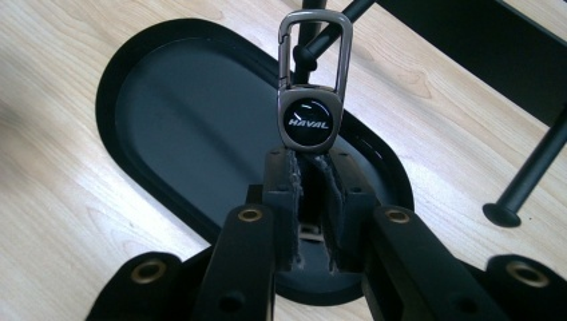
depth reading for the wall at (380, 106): No wall visible.
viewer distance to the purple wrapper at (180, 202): Not in the image.
tray pixel: (167, 100)
